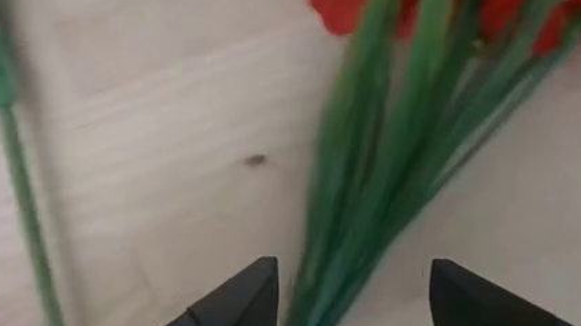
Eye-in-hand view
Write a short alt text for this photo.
A blurry close-up of green stems with red blooms on a pale wood-look surface, with two dark gripper fingers at the bottom edge.
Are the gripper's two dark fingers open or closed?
Open
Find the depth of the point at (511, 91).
Around 5.0 inches.
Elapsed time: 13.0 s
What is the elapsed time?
13.0 s
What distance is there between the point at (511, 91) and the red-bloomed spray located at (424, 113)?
Straight line: 1.1 inches.
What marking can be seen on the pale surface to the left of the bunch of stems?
A small dark spot, like a wood knot
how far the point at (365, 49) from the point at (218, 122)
Somewhere around 1.8 inches.
